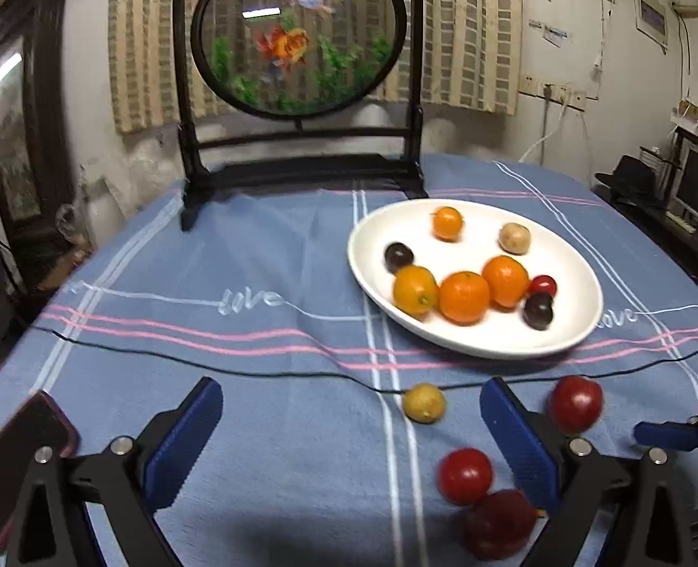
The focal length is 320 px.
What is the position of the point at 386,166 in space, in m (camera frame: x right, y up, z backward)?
(0.056, 0.178, -0.461)

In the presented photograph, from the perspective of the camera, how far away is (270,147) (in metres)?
1.037

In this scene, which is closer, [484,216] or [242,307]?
[242,307]

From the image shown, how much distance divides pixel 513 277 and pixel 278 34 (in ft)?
1.368

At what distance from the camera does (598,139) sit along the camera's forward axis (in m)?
0.947

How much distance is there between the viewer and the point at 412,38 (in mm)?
347

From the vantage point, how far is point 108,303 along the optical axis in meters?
0.262

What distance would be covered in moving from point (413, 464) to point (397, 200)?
380mm

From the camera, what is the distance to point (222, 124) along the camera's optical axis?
98.3 cm

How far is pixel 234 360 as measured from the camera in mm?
224

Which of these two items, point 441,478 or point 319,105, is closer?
point 441,478

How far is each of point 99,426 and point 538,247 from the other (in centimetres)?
46.3

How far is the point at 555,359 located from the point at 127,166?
4.809 ft

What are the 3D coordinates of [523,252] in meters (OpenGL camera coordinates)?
(0.200, 0.036, -0.327)

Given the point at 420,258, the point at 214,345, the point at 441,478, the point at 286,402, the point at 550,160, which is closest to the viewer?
the point at 441,478

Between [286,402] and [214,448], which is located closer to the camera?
[214,448]

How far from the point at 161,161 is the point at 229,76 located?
909mm

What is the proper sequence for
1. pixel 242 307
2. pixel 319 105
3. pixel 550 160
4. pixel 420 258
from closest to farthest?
pixel 242 307 < pixel 420 258 < pixel 319 105 < pixel 550 160

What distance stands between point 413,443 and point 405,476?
20 mm

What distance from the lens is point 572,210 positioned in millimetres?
425

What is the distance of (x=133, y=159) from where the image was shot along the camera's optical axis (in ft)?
3.339

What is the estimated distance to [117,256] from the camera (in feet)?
1.064

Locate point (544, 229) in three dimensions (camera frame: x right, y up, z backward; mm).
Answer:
(234, 66, -330)
